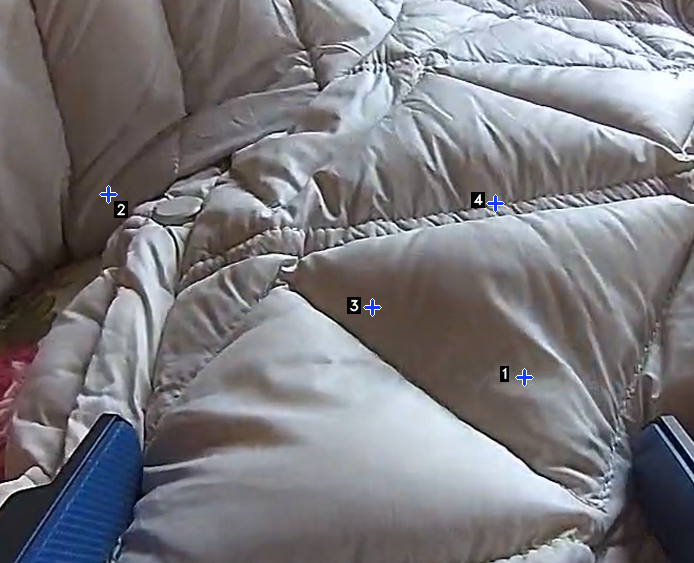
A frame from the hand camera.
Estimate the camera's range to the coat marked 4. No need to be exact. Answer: Roughly 0.14 m.
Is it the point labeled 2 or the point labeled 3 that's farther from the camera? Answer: The point labeled 2 is the more distant one.
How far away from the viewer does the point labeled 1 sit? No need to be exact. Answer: Close to 0.11 m.
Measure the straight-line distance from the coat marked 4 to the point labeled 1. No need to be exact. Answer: About 0.05 m, straight-line.
